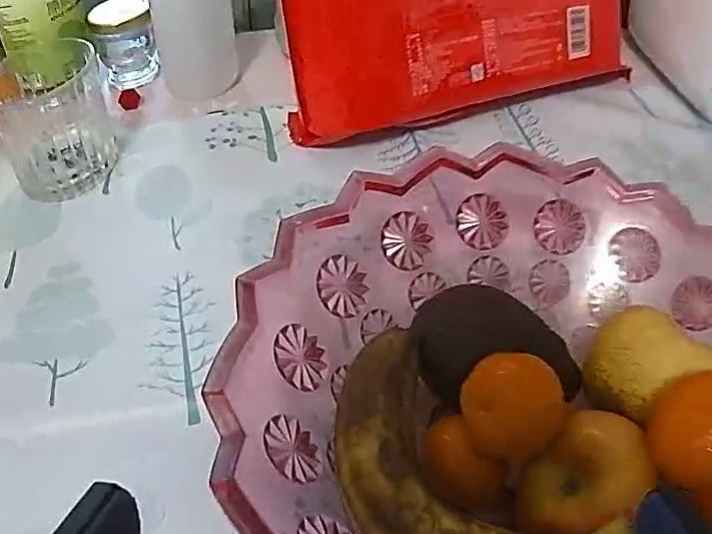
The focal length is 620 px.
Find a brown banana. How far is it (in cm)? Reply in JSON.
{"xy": [414, 522], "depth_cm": 20.9}
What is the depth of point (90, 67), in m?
0.34
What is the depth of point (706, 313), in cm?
28.8
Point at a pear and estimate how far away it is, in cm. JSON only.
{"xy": [644, 347], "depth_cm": 24.0}
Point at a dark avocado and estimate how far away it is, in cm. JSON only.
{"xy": [484, 332], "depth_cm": 26.1}
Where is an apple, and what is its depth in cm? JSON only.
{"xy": [584, 477], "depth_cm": 21.6}
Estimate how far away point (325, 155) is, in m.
0.41
